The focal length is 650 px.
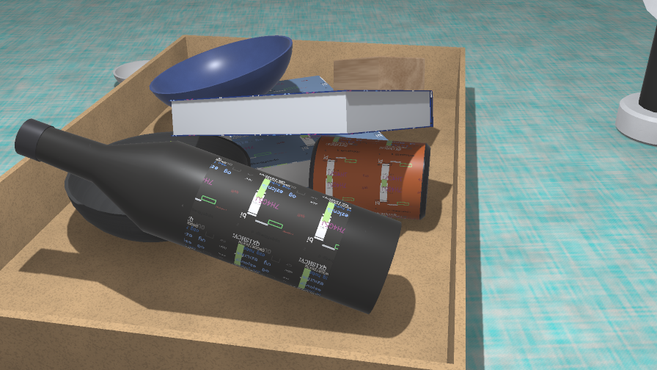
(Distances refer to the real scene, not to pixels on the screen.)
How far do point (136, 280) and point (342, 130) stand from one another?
220 mm

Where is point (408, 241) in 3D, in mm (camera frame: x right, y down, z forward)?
(74, 53, 606)

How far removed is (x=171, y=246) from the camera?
23.74 inches

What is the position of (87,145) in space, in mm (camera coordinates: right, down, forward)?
(-186, -30, 505)

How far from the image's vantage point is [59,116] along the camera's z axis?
87.8 cm

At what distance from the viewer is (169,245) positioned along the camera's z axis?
1.982 ft

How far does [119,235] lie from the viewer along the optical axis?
571 millimetres

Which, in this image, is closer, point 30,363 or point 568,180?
point 30,363

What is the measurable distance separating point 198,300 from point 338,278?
0.130 m

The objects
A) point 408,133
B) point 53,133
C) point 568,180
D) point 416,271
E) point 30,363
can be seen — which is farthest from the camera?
point 408,133

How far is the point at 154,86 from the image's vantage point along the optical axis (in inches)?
30.55

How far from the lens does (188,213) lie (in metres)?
0.477

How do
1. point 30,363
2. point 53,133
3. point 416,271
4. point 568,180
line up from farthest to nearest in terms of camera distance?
point 568,180, point 416,271, point 53,133, point 30,363

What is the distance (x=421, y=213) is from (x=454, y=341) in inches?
9.10

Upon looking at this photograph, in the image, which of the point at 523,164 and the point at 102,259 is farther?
the point at 523,164

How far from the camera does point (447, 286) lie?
548 mm

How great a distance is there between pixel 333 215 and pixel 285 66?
1.032 ft

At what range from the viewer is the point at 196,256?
0.589 m

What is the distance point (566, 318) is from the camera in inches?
20.29

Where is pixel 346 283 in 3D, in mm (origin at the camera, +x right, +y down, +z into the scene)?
(13, 72, 478)

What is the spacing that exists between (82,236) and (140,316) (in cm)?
14.3

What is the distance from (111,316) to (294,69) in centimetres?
50.7

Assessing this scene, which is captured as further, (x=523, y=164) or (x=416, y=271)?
(x=523, y=164)
